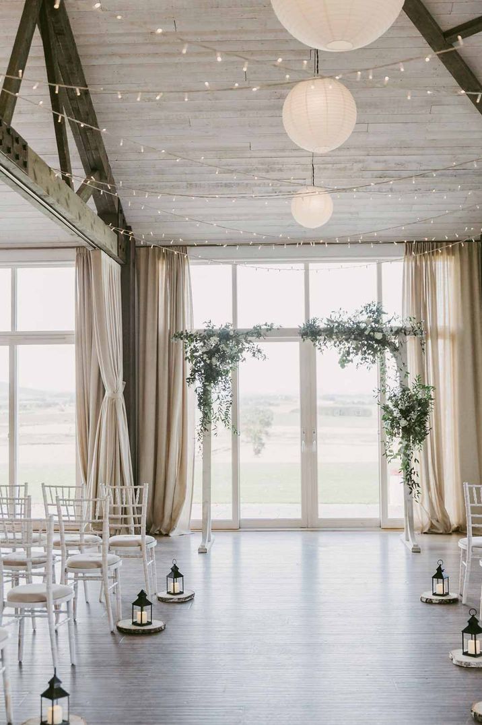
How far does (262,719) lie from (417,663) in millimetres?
1227

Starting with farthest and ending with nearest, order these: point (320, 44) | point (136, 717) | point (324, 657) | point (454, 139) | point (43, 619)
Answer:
point (454, 139) > point (43, 619) > point (324, 657) > point (136, 717) > point (320, 44)

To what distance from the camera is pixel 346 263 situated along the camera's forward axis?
9336 mm

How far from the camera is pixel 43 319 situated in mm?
9367

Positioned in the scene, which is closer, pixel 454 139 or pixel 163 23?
pixel 163 23

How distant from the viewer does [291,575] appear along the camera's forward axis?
6762mm

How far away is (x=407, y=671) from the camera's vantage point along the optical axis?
14.4 feet

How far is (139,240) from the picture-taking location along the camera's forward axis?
9047 mm

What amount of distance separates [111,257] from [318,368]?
2905mm

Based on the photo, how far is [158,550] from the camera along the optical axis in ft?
26.1

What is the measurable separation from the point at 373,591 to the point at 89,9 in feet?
17.7

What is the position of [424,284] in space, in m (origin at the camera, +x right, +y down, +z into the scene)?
(2.23, -0.95, 8.95)

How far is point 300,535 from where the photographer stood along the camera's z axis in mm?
8742

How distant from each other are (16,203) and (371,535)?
222 inches

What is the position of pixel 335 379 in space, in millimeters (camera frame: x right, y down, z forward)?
(1192, 208, 9273)

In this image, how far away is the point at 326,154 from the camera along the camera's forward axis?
303 inches

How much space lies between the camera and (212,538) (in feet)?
27.7

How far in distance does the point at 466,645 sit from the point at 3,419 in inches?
257

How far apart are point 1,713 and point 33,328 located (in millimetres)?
6102

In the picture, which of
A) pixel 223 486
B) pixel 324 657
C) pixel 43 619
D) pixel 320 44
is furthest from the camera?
pixel 223 486

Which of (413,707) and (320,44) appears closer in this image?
(320,44)

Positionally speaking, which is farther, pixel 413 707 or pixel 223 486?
pixel 223 486

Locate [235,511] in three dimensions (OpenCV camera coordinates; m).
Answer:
(-0.06, 1.86, 9.19)
